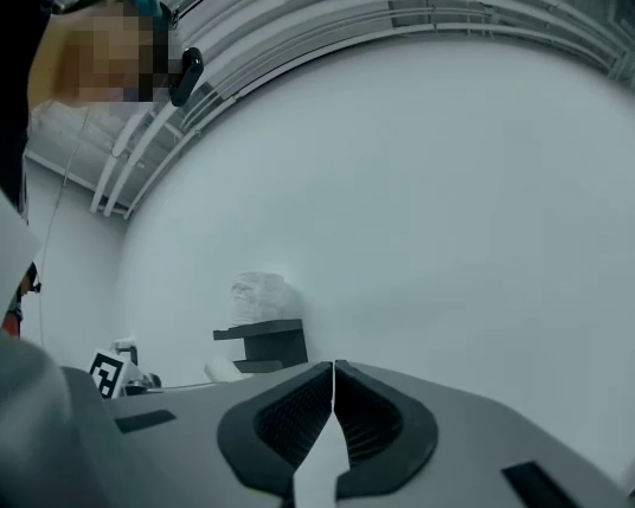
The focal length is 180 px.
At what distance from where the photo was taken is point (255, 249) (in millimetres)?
462

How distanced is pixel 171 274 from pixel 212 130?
37.67 inches

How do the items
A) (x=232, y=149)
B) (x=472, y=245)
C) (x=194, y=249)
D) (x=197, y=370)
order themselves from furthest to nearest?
(x=232, y=149), (x=194, y=249), (x=197, y=370), (x=472, y=245)

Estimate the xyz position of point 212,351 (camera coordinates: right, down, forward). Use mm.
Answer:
(-303, 268, 431)

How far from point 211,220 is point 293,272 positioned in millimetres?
423

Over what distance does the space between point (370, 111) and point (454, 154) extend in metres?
0.30

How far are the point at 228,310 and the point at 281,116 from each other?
76.6cm

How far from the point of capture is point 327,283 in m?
0.35

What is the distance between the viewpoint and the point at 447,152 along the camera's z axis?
334 mm

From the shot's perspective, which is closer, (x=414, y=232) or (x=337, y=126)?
(x=414, y=232)

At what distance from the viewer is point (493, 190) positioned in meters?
0.27

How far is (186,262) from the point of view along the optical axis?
60.3 centimetres

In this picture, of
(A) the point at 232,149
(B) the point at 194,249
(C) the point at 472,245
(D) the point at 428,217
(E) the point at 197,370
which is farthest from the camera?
(A) the point at 232,149

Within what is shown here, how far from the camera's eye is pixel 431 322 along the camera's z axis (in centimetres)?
25.3

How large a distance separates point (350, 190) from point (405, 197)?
0.414ft

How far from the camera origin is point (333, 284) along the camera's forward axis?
0.35 m

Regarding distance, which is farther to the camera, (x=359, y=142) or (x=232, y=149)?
(x=232, y=149)

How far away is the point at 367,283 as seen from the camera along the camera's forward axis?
0.32 meters

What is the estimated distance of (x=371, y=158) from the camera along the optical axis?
0.41m

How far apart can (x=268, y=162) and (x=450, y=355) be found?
27.63 inches

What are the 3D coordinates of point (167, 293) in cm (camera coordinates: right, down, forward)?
(-61.9, 14.7, 61.7)

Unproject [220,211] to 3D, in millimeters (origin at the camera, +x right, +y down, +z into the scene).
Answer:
(-339, -153, 594)

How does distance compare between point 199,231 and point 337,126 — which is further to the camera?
point 199,231
